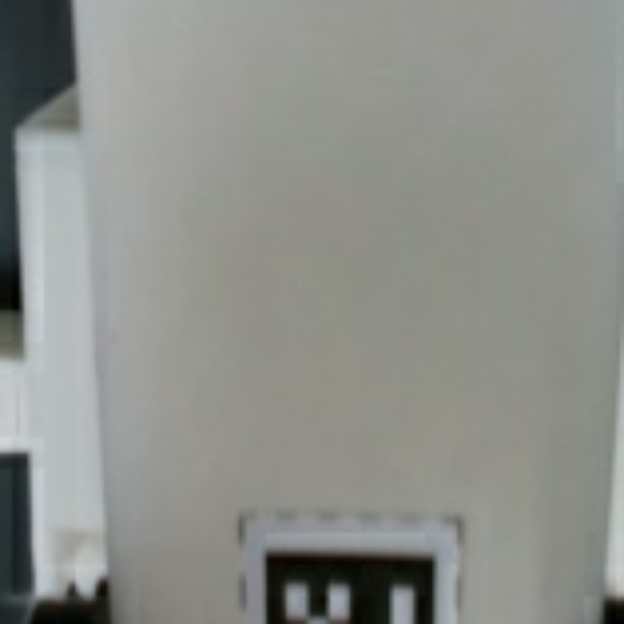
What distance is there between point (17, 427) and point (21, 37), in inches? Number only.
3.2

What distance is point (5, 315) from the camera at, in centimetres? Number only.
24.8

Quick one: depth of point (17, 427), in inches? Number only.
8.9

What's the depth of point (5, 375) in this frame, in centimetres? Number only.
22.3

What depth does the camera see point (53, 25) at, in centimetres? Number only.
23.6

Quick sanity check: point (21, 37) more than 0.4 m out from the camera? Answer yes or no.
No

